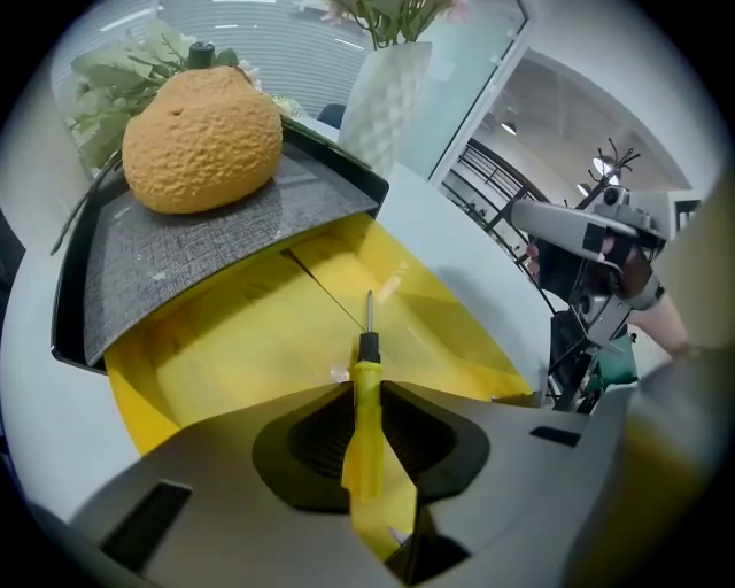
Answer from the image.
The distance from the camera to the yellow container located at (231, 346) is 9 cm.
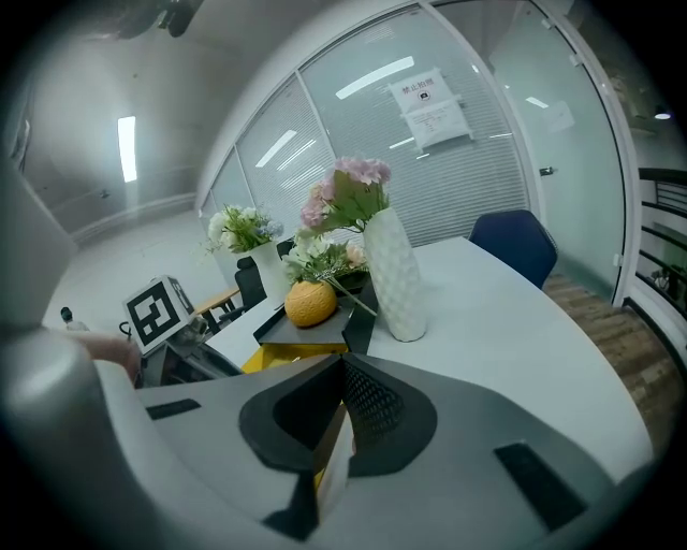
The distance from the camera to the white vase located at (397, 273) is 21 cm.
